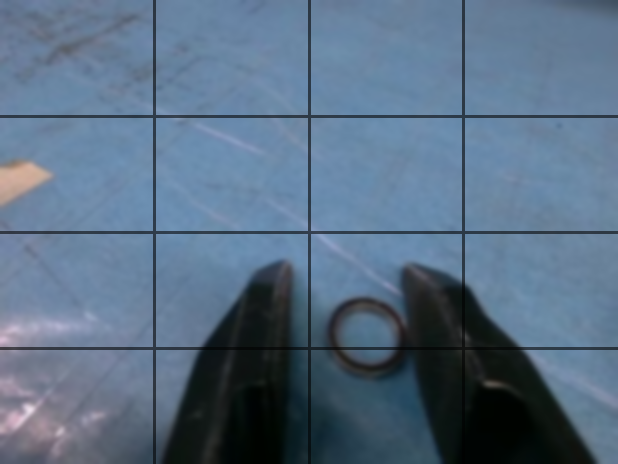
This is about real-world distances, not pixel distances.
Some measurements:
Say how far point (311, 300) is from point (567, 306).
7.0 centimeters
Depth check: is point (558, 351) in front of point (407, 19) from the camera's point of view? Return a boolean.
true
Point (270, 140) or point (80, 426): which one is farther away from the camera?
point (270, 140)
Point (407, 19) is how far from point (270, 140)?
12.9 centimeters
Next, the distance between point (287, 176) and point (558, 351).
9.1 centimeters
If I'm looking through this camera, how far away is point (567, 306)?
10.3 centimeters
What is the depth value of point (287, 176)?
12.7 centimeters
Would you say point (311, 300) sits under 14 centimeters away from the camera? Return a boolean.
true
